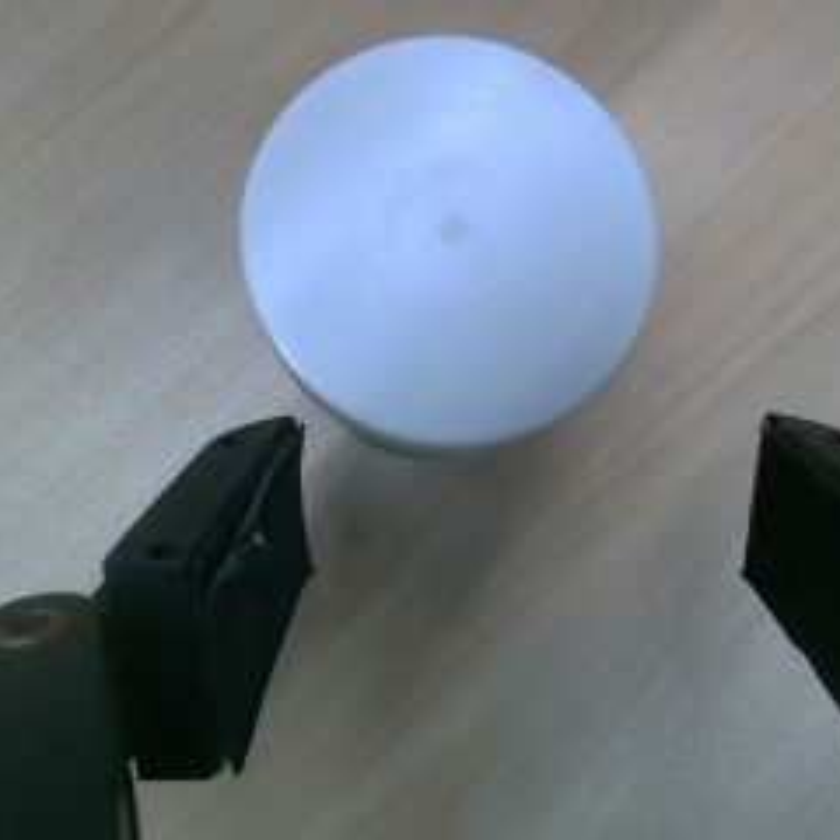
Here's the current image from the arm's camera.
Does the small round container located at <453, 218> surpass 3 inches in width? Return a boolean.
False

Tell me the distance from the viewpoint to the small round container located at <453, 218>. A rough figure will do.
Maybe 7 centimeters.

